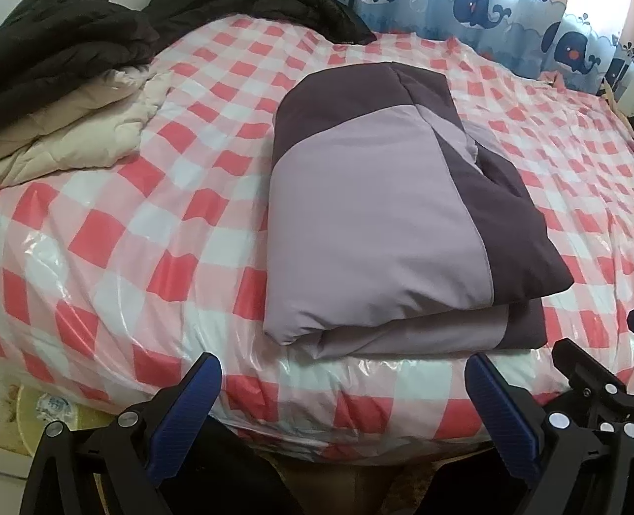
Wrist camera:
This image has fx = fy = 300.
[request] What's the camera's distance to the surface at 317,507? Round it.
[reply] About 20 inches
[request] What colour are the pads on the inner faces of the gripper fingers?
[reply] The pads are dark blue.
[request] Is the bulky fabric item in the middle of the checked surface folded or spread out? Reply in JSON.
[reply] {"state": "folded"}
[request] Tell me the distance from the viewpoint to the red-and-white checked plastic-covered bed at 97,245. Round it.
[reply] About 10 inches
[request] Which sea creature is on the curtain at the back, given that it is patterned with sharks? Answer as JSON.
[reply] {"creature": "whale", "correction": "The curtain is patterned with cartoon whales, not sharks."}
